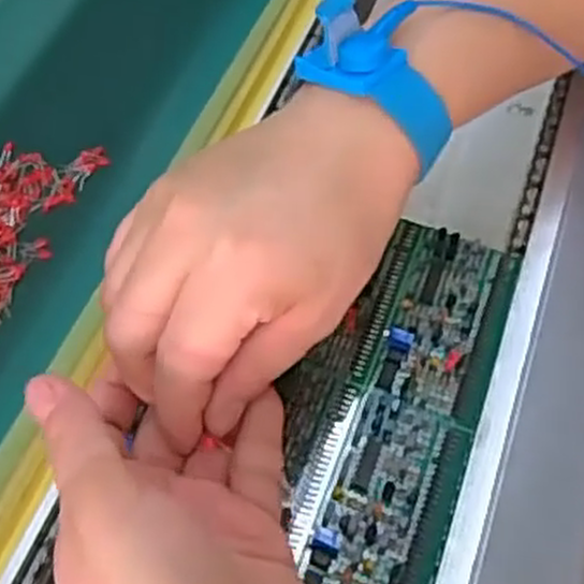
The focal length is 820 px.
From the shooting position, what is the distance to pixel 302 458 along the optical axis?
325mm

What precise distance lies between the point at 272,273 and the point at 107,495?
0.247ft

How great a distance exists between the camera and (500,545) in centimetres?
30.7

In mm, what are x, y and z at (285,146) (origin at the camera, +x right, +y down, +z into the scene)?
(-3, -46, 260)

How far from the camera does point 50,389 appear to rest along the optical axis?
0.248m

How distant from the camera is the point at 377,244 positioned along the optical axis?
0.889ft

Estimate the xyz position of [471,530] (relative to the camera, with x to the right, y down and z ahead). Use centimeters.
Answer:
(5.9, 8.0, 31.2)

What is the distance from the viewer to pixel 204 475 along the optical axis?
279 mm

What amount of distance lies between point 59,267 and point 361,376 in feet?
0.443

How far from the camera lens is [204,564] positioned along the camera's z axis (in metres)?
0.215

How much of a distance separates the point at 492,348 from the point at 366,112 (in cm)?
12.7

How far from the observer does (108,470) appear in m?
0.224

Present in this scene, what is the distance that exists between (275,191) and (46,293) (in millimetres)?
145

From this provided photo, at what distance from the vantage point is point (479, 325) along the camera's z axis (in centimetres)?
35.9

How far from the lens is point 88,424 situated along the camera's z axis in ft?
0.771

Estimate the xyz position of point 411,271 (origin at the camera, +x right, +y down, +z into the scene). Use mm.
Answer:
(49, -10, 367)
